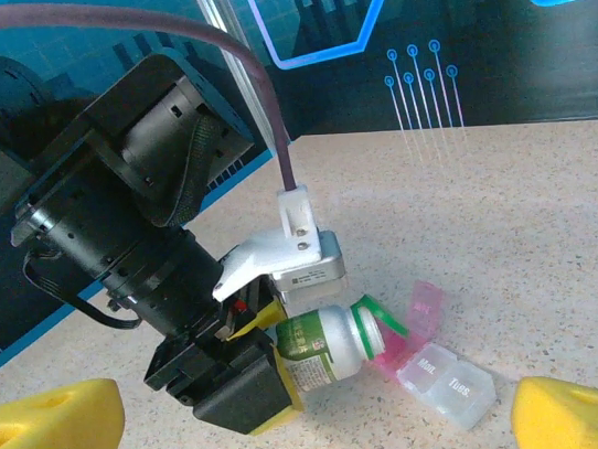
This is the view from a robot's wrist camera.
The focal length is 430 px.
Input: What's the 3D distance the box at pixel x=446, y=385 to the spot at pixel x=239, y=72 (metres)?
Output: 0.761
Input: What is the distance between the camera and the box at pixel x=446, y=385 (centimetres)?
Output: 28.3
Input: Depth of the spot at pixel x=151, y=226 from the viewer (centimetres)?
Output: 23.8
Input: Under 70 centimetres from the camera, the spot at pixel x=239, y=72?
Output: No.
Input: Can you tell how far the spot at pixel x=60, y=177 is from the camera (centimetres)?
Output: 22.1
